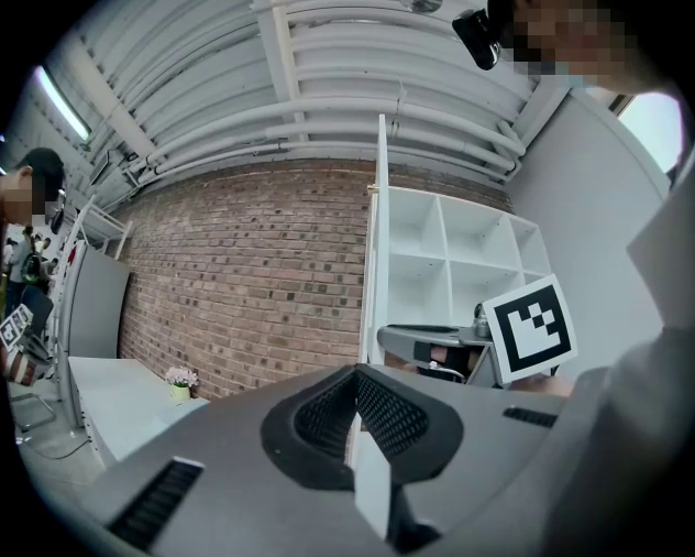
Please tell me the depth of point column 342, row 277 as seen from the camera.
Roughly 84.7 centimetres.
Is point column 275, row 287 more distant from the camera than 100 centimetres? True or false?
False.
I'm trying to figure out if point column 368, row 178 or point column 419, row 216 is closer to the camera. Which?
Point column 419, row 216.
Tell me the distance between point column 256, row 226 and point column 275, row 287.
Roughly 44.0 centimetres.
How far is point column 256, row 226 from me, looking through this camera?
Roughly 95.2 centimetres.
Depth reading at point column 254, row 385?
Roughly 69.9 centimetres.
